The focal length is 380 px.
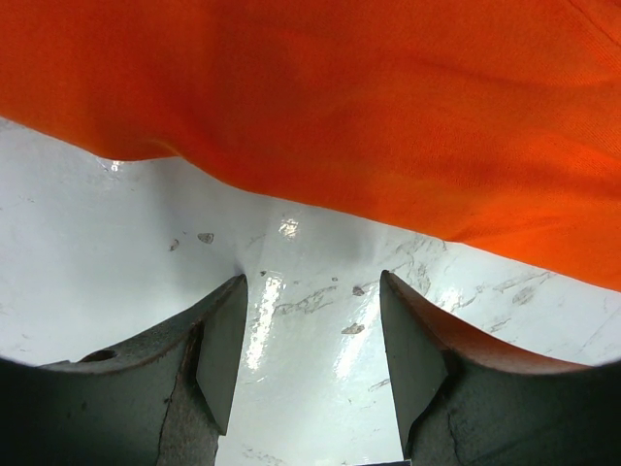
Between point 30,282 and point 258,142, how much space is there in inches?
3.70

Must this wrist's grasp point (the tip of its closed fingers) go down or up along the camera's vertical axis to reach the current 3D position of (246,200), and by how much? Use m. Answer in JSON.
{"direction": "up", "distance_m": 0.030}

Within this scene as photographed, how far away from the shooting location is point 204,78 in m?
0.104

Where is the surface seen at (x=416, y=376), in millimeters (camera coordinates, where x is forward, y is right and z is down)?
(96, 25, 36)

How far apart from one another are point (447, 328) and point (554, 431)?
4.7 centimetres

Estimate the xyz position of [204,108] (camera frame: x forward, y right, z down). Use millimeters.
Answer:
(108, -32, -36)

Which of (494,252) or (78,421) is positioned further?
(494,252)

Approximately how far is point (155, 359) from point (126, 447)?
0.56 inches

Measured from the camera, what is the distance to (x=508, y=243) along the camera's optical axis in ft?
0.542

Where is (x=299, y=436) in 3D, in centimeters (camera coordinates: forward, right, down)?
(23.0, -1.0, 12.3)

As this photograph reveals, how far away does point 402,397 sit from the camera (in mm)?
111

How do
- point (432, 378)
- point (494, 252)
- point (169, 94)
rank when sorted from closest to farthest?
point (432, 378) < point (169, 94) < point (494, 252)

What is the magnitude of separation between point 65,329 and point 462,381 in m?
0.146

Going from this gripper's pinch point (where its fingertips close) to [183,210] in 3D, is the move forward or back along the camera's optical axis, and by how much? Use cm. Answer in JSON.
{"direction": "back", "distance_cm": 2.1}

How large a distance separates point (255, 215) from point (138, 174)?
1.57 inches

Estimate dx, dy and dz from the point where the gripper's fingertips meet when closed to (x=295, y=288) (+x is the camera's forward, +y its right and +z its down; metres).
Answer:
(0.010, -0.007, 0.004)

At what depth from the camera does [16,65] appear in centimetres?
9.0

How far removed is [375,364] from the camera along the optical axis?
0.203m

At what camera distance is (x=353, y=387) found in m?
0.212

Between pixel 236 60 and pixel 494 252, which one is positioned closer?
pixel 236 60

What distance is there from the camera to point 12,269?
126 millimetres

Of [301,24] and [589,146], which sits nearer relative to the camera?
[301,24]

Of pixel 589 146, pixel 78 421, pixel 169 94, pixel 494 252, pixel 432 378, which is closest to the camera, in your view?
pixel 78 421

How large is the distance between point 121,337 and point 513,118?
16.9 centimetres

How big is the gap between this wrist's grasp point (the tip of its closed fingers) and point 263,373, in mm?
67

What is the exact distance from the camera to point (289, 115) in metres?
0.114

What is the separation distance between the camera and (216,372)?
0.340 feet
